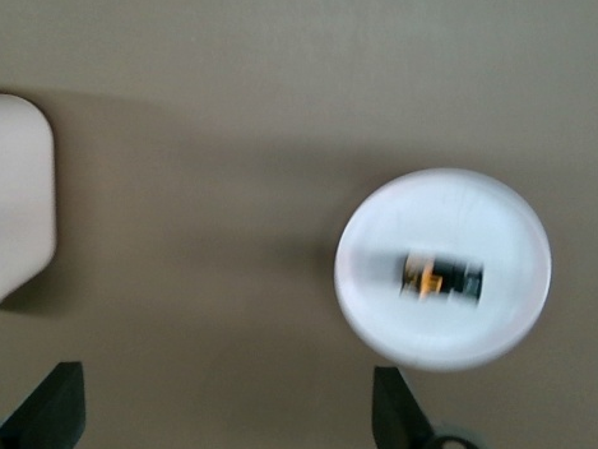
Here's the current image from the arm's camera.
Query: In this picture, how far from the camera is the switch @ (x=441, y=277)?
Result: 43.8cm
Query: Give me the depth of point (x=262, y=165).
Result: 47.2cm
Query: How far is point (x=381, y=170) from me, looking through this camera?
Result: 45.7cm
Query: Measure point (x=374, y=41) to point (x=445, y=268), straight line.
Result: 20.7cm
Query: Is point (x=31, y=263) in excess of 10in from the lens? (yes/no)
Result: yes
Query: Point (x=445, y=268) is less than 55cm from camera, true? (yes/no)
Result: yes
